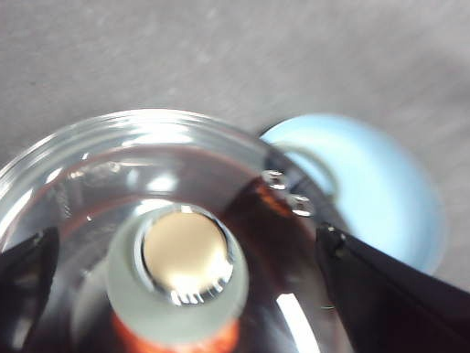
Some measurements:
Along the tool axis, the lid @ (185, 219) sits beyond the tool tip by 6.7 centimetres.
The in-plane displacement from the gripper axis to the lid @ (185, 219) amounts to 0.3 centimetres to the left and 2.6 centimetres down.
